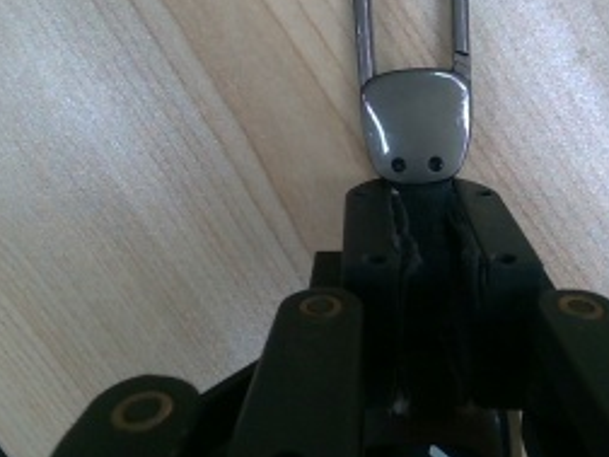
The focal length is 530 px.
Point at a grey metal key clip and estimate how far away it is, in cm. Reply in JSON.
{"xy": [414, 100], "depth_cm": 8.3}
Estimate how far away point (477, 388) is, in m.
0.079
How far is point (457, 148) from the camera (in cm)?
8.4
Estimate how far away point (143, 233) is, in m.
0.112
